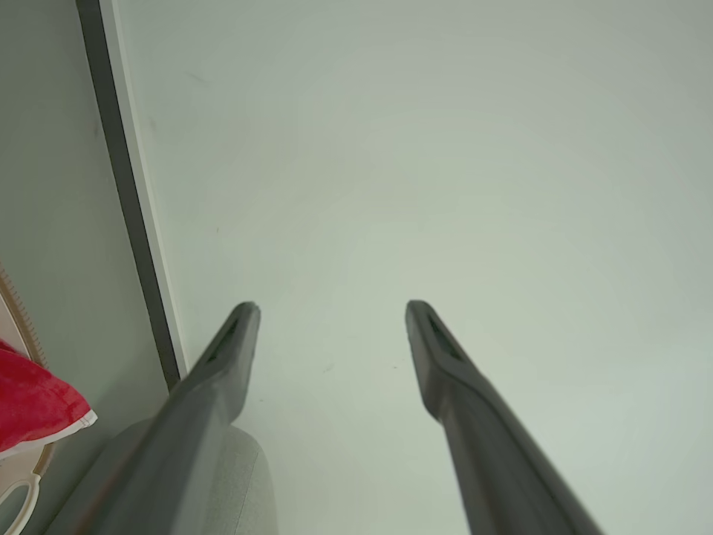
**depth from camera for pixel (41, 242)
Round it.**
51 cm

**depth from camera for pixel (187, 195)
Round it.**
70 cm

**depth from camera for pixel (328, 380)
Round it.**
90 cm

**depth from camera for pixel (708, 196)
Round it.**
70 cm

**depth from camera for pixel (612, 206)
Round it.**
71 cm

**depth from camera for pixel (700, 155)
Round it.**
67 cm

